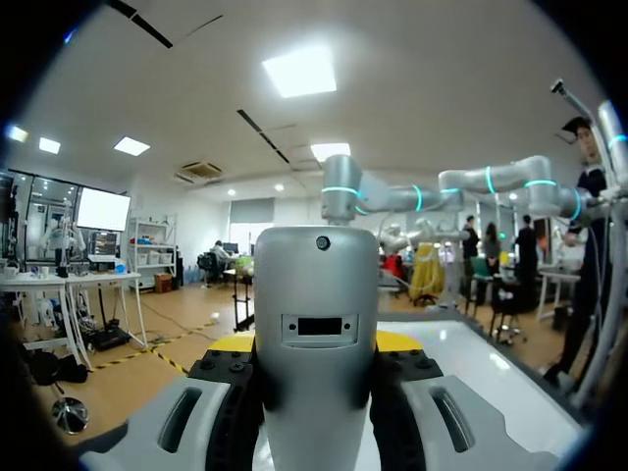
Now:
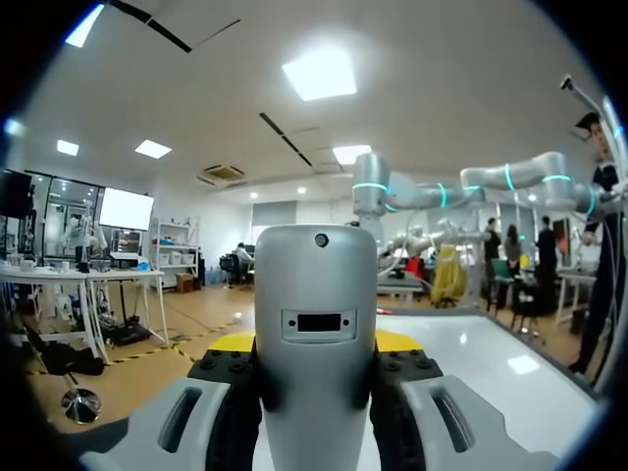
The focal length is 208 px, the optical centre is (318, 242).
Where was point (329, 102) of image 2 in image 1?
[308, 100]
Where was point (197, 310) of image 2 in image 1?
[175, 311]
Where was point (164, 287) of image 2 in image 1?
[142, 289]
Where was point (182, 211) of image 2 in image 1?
[159, 209]
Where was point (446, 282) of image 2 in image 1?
[425, 280]
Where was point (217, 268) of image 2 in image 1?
[195, 267]
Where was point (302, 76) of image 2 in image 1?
[283, 72]
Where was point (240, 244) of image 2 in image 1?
[218, 242]
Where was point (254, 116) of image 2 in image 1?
[233, 113]
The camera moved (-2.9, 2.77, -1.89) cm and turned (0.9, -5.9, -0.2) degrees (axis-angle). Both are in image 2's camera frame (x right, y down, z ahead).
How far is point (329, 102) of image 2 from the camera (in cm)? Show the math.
In image 1: (308, 100)
Lens distortion: too large to triangulate
Estimated depth ≈ 196.7 cm
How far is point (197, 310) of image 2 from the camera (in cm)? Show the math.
In image 1: (175, 311)
Lens distortion: too large to triangulate
Estimated depth ≈ 270.9 cm
